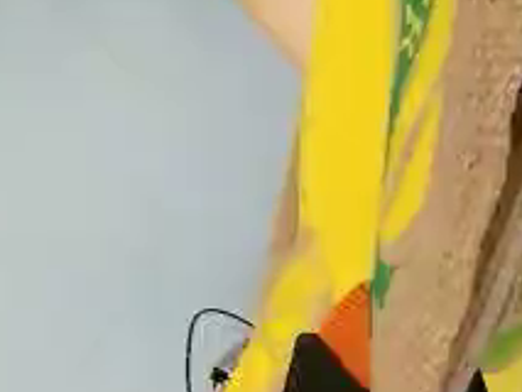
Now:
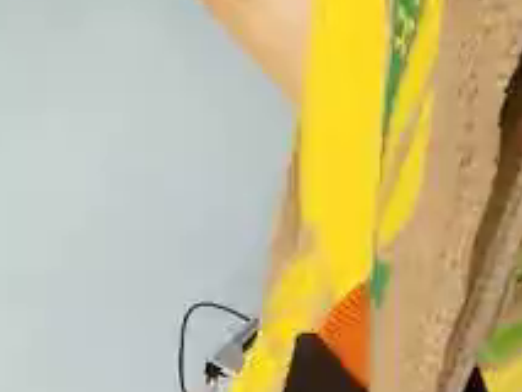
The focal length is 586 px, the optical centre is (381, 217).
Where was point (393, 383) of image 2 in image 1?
moved
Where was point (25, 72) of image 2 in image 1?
[37, 71]
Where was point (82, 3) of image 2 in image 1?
[94, 2]
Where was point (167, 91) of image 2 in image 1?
[178, 90]
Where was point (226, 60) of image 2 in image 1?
[237, 58]
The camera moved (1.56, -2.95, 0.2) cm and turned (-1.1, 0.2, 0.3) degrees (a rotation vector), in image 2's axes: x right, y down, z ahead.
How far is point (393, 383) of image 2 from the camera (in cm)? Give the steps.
Same point in image 1: it moved, so can't triangulate
Depth ≈ 11.0 cm
